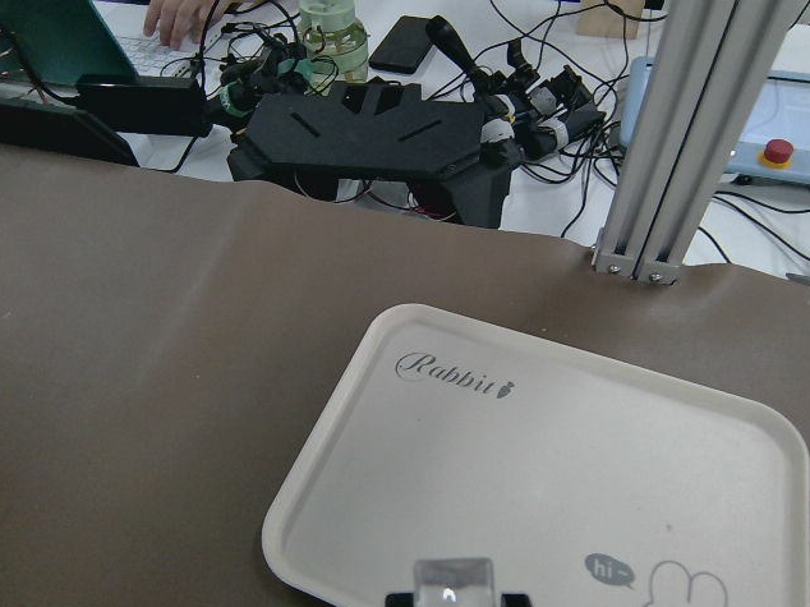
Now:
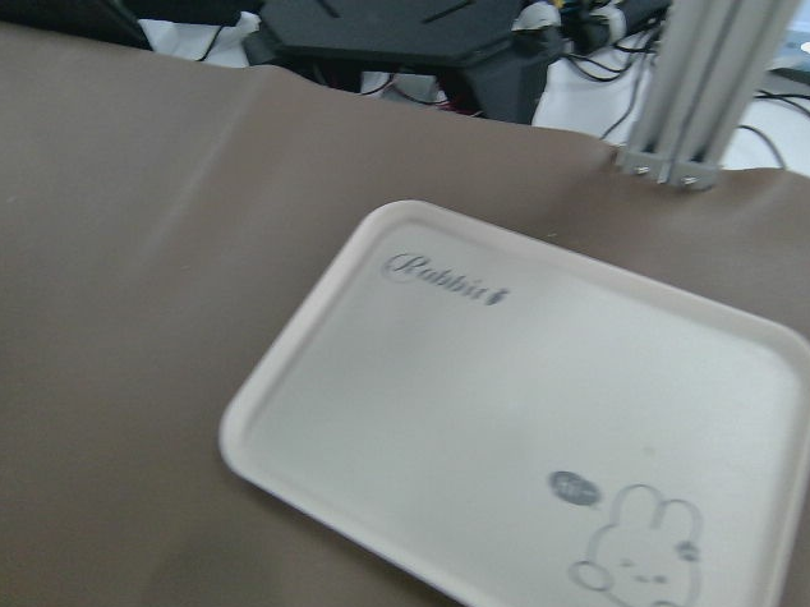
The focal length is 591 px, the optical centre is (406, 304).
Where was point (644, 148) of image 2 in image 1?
[615, 250]
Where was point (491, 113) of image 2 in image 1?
[467, 219]
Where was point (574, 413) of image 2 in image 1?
[592, 497]
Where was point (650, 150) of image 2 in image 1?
[621, 251]
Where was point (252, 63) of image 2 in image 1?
[239, 177]
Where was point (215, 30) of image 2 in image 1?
[188, 140]
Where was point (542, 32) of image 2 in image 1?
[501, 145]
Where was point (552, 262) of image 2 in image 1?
[549, 355]
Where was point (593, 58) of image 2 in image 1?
[544, 163]
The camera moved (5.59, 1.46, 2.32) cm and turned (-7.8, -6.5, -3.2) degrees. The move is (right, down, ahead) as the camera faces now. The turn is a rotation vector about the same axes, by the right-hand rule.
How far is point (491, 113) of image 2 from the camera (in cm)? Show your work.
Same point in image 1: (467, 219)
Lens distortion: small
Corrected for the turn = (467, 219) rotated by (7.8, 6.5, 3.2) degrees = (546, 138)
Shift in x = 546 − 491 = 55 px
Pixels from centre = 546 − 406 = 140 px
Depth = (focal length × move right − pixels from centre × move ahead) / shift = (591 × 5.59 − 140 × 2.32) / 55 = (3303.69 − 324.8) / 55 = 2978.89 / 55 = 54.2 cm
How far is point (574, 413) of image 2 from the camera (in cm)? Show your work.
Same point in image 1: (592, 497)
Lens distortion: small
Corrected for the turn = (592, 497) rotated by (7.8, 6.5, 3.2) degrees = (651, 429)
Shift in x = 651 − 574 = 77 px
Pixels from centre = 651 − 406 = 245 px
Depth = (focal length × move right − pixels from centre × move ahead) / shift = (591 × 5.59 − 245 × 2.32) / 77 = (3303.69 − 568.4) / 77 = 2735.29 / 77 = 35.5 cm
